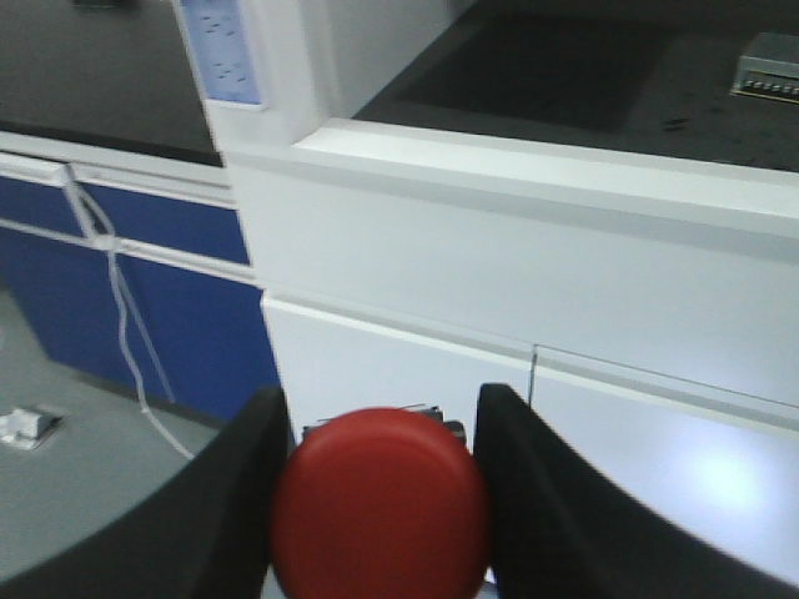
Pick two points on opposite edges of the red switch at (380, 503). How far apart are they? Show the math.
Real size ~ 2.9 cm
Edges: (274, 503), (486, 503)
Apparent size = 486 - 274 = 212 px
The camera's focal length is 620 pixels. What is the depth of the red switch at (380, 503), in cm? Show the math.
Distance = focal length * real size / apparent size = 620 * 2.9 / 212 = 8.5 cm
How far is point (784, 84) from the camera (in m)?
0.682
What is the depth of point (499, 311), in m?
0.681
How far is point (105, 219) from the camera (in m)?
1.086
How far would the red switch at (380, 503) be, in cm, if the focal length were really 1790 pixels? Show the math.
Distance = focal length * real size / apparent size = 1790 * 2.9 / 212 = 24.5 cm
